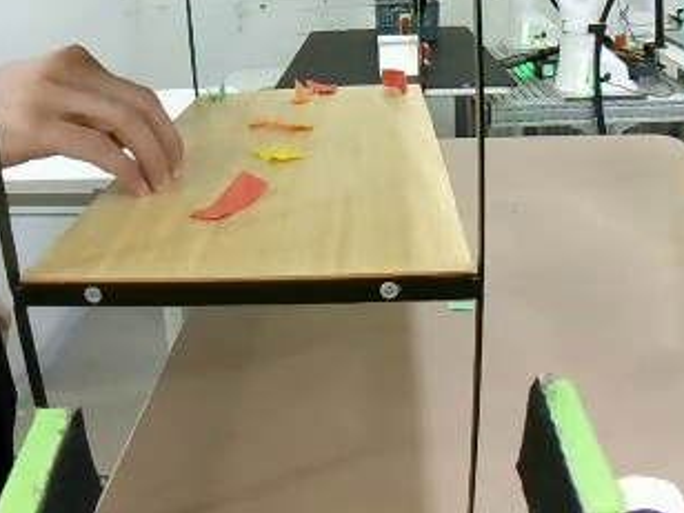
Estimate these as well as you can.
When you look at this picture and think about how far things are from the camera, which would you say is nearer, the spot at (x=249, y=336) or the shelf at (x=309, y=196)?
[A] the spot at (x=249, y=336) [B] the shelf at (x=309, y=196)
[B]
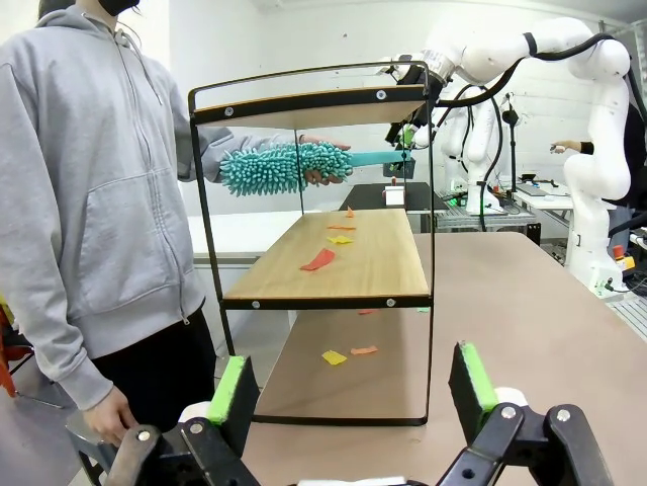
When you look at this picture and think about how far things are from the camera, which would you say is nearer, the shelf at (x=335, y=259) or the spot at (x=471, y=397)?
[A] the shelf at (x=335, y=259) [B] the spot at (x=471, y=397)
[B]
